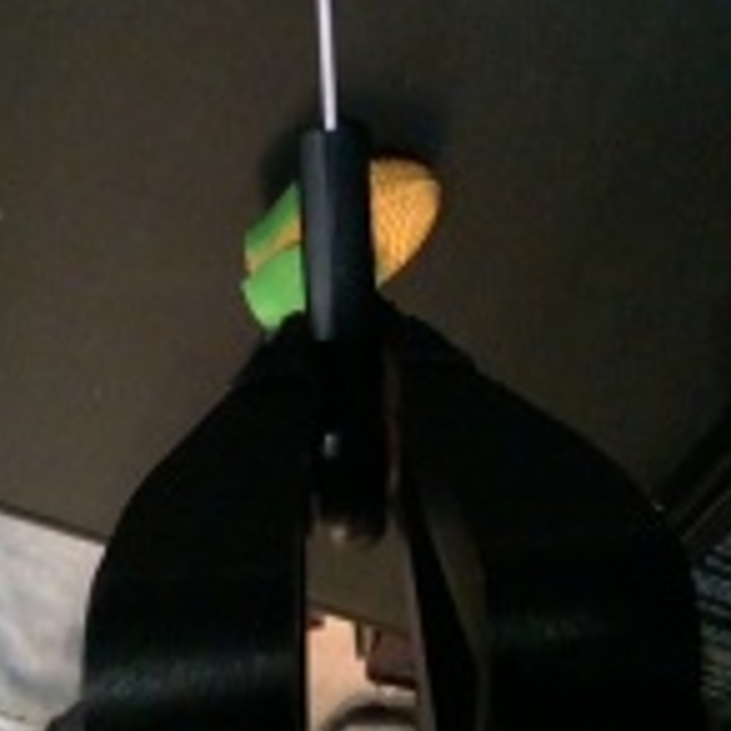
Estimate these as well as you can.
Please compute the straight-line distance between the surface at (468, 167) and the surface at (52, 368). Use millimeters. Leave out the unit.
217
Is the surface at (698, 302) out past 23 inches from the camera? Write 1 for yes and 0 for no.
0
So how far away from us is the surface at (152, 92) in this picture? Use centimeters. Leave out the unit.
29
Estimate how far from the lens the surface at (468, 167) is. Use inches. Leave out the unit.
12
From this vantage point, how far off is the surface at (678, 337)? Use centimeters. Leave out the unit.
37
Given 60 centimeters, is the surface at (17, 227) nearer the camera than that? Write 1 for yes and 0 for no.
1
